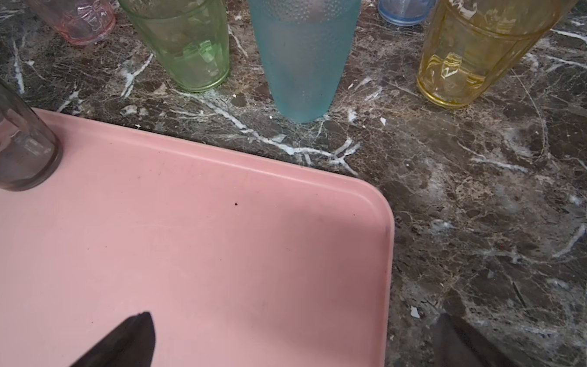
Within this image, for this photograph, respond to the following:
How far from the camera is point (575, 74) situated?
301mm

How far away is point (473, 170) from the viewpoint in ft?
0.860

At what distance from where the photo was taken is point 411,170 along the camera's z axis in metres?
0.263

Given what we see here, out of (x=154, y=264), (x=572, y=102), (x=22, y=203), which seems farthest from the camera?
(x=572, y=102)

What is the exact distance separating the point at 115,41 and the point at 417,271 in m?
0.389

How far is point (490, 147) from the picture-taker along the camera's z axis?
0.270 m

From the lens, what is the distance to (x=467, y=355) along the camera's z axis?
0.248 feet

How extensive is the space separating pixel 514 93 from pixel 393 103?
0.124m

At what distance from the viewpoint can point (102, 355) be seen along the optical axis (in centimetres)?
7.7

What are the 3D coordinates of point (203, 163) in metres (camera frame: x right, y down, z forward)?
(-0.082, -0.018, 0.266)

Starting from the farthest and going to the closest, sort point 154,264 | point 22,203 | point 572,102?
point 572,102, point 22,203, point 154,264

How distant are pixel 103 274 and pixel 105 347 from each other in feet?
0.599

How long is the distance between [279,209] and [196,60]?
0.482 feet

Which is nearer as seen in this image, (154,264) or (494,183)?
(154,264)

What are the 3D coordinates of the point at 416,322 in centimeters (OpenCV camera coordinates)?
(8.8, 9.3, 21.8)

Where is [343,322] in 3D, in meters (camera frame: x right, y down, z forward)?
(0.035, 0.092, 0.216)

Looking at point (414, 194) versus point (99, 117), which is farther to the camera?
point (99, 117)

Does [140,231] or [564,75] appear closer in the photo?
[140,231]

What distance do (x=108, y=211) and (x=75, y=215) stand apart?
0.028 metres

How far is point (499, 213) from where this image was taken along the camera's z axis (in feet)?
0.811

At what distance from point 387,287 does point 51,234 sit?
0.271 m

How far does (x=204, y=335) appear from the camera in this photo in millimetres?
215

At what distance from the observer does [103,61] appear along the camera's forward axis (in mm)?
321
